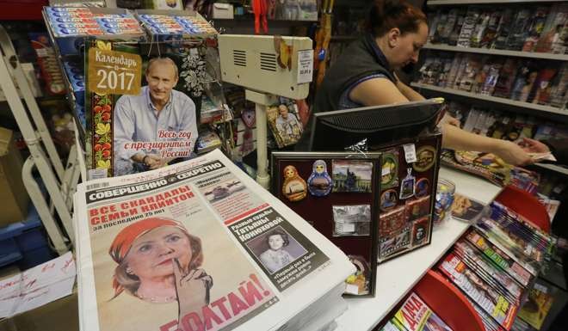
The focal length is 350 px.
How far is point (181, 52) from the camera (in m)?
0.918
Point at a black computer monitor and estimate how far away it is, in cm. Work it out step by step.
Position in the image: (373, 124)
Edge pixels: (311, 136), (442, 113)
Apparent size = √((442 − 311)² + (136 − 113)²) = 133 px
Actual size ≈ 33.0 cm
Distance = focal length × actual size / apparent size = 350 × 33.0 / 133 = 86.8 cm
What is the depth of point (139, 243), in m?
0.655
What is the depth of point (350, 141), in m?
0.869
